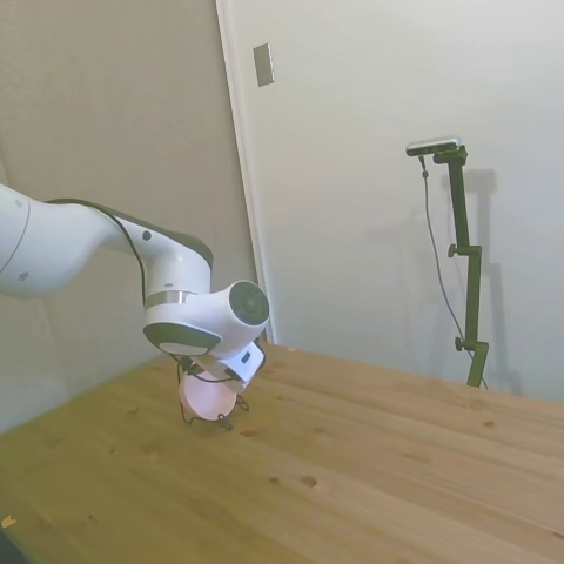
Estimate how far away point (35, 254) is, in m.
0.471
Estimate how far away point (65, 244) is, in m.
0.500
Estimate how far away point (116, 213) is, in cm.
60.7
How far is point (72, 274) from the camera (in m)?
0.518
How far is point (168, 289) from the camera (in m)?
0.653
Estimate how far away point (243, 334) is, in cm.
66.3
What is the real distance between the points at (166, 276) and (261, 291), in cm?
13.9
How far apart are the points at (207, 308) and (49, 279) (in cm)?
21.1
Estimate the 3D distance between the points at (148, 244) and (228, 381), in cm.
30.8
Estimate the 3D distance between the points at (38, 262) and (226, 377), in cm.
42.8
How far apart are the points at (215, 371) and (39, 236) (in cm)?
43.4
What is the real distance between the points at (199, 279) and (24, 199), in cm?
26.0
